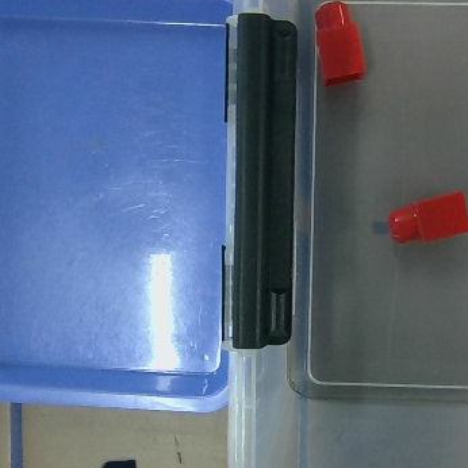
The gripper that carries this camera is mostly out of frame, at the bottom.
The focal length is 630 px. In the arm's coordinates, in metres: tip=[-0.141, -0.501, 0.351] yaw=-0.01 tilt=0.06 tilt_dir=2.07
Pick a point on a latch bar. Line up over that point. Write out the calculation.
Latch bar: at (257, 183)
Spot straight below the gripper: (314, 289)
Offset right in the image ~ -0.033 m
Offset up in the image ~ 0.081 m
Image right, in the arm's axes = (cos(yaw), sin(yaw)) = (cos(-0.01), sin(-0.01)) = (1.000, -0.010)
Image up, in the arm's axes = (-sin(yaw), cos(yaw)) = (0.010, 1.000)
Move = offset right * image right + offset up * image up = -0.033 * (1.000, -0.010) + 0.081 * (0.010, 1.000) = (-0.032, 0.081) m
Goal = tip + move = (-0.141, -0.501) + (-0.032, 0.081) = (-0.173, -0.420) m
Distance to move = sqrt((-0.032)**2 + 0.081**2) = 0.087 m
Lined up to begin with (within 0.02 m)? 0.087 >= 0.02, so no
